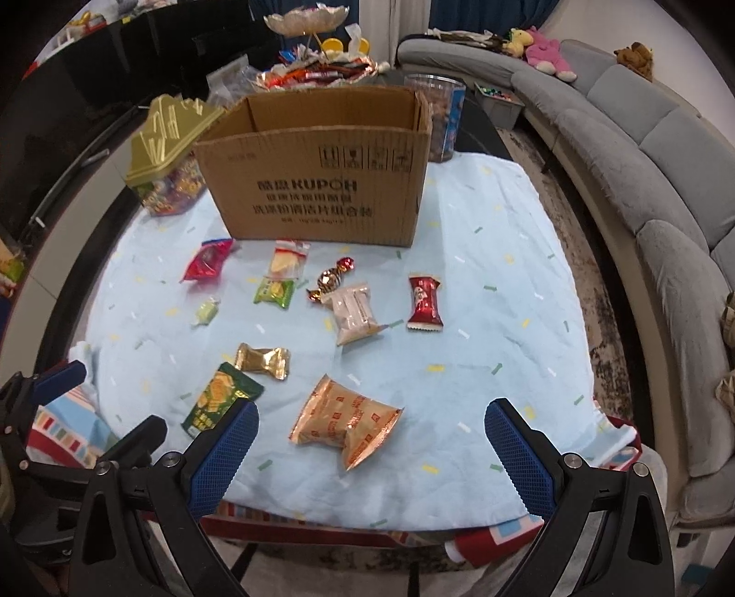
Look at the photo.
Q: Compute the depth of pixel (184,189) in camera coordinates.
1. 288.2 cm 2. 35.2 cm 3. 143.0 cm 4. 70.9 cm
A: 2. 35.2 cm
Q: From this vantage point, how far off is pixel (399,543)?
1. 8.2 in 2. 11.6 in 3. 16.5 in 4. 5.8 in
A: 2. 11.6 in
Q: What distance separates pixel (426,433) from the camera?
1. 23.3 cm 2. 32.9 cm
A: 1. 23.3 cm
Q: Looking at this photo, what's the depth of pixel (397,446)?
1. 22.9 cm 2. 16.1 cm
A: 1. 22.9 cm
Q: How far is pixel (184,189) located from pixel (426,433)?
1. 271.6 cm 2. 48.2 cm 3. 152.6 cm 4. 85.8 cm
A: 2. 48.2 cm
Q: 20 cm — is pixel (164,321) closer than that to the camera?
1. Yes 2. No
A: 2. No
